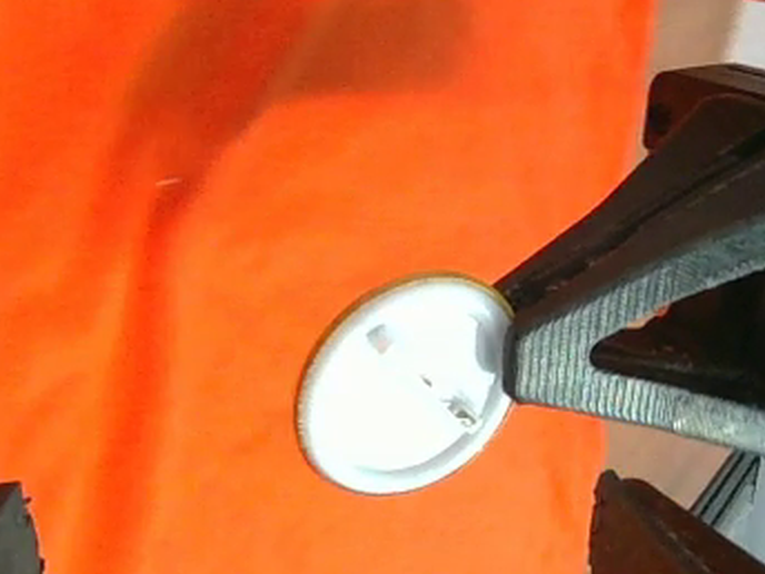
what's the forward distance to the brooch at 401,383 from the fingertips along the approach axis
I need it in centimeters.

Around 4.4 centimeters to go.

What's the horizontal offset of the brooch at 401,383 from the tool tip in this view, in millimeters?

That's 14 millimeters right.

